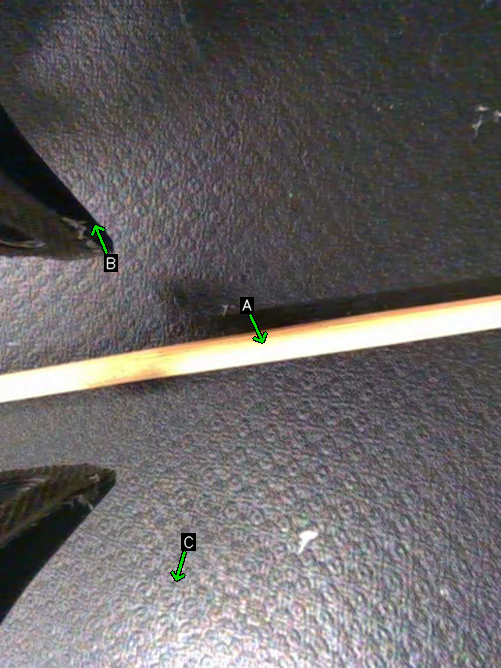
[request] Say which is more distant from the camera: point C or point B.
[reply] point C
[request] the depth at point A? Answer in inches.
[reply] 4.0 in
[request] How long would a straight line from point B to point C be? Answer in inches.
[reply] 3.3 in
